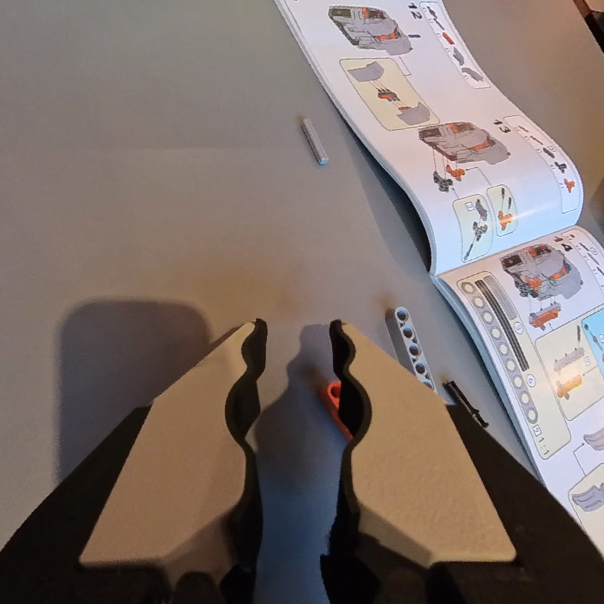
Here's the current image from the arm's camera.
In this picture, how far from the camera is the surface at [155, 245]?
1: 10.1 cm
2: 15.9 cm

2

Between the surface at [10, 151] and the surface at [89, 381], what's the distance?
1: 5.2 cm
2: 8.9 cm

2

Compared with the surface at [253, 35], is the surface at [209, 109] farther from the camera?
1: Yes
2: No

2

Quick check: how far is the surface at [209, 109] from the surface at [253, 35]?
1: 3.0 cm
2: 11.1 cm
3: 5.8 cm
4: 21.4 cm

3

Depth estimate for the surface at [355, 386], please.
1: 5.4 cm
2: 9.8 cm

2

Say the depth of the surface at [10, 151].
1: 4.4 cm
2: 15.5 cm
3: 8.2 cm
4: 2.3 cm

2

What's the depth to the surface at [233, 193]?
1: 61.4 cm
2: 33.3 cm
3: 18.1 cm
4: 113.1 cm

3

